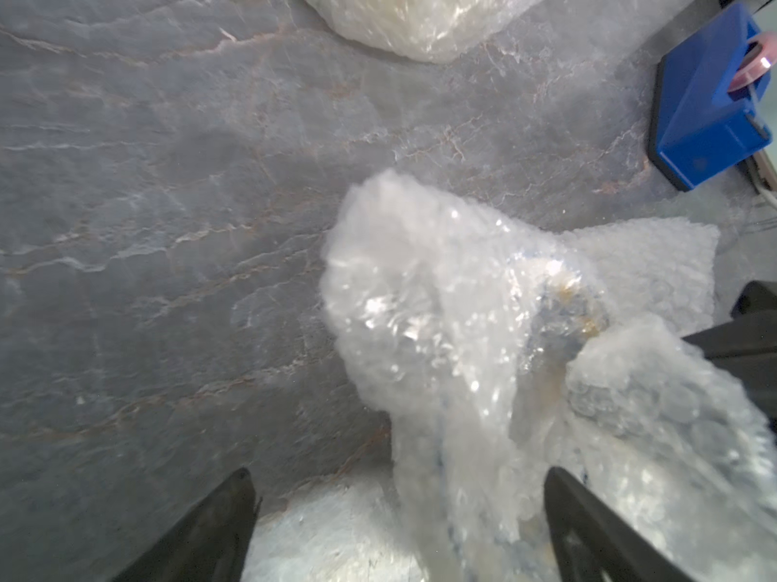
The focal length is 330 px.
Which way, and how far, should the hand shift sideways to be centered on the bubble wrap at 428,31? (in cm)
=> 1.3 cm right, approximately.
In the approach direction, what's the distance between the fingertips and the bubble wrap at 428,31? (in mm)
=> 111 mm forward.
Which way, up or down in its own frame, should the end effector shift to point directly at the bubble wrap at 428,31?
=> Shift up.
